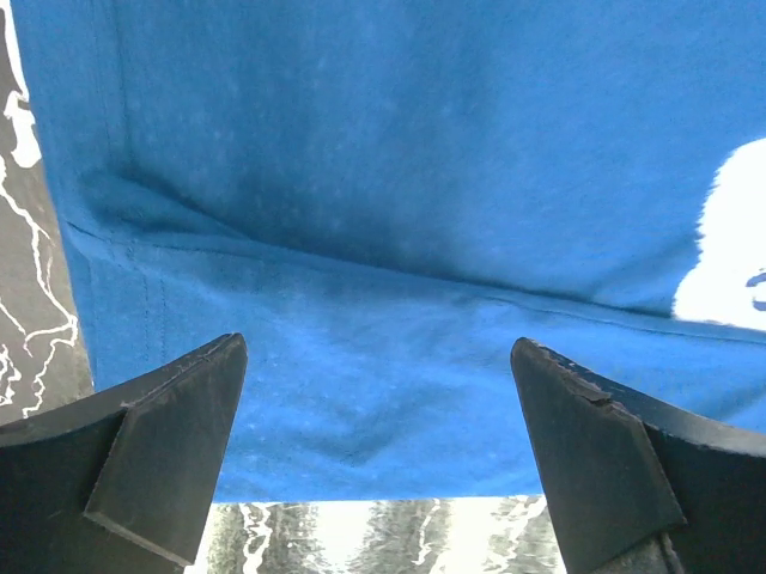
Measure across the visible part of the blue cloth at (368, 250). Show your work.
Real span ~ 26.5 cm
Endpoints: (66, 250), (699, 250)
Span in the image = 699 - 66 = 633 px
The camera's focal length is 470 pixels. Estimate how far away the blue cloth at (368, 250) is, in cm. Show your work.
Distance from the camera = focal length * real span / span in the image = 470 * 26.5 / 633 = 19.7 cm
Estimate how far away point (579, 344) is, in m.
0.22
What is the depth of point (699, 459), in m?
0.06
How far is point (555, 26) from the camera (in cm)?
16.9
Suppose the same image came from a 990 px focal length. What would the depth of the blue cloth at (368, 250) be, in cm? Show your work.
Distance from the camera = focal length * real span / span in the image = 990 * 26.5 / 633 = 41.4 cm
